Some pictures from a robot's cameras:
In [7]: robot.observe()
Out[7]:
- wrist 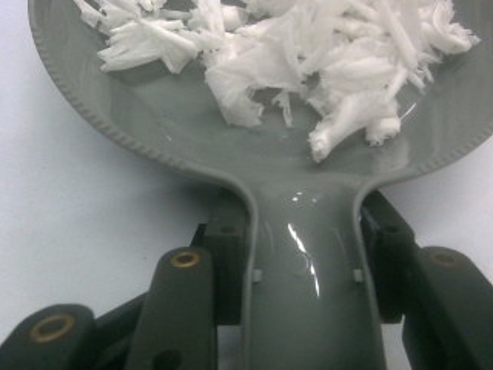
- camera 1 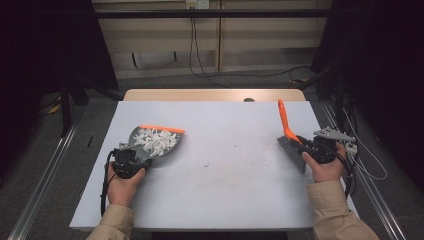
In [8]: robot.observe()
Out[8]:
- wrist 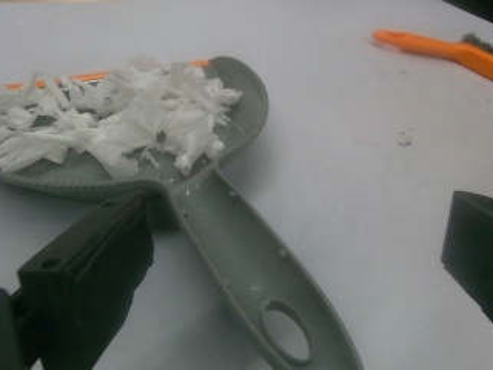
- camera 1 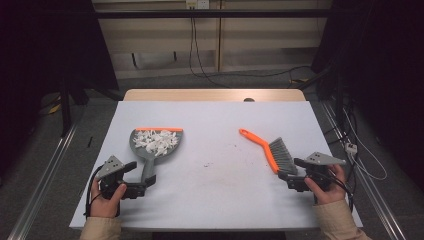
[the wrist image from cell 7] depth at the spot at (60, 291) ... 4.3 inches
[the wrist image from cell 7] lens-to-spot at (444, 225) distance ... 5.1 inches
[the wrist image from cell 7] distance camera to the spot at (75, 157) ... 5.1 inches
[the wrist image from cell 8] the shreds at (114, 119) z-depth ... 7.4 inches
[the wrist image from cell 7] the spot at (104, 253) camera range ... 4.6 inches
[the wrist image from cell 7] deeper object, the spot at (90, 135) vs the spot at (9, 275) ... the spot at (90, 135)
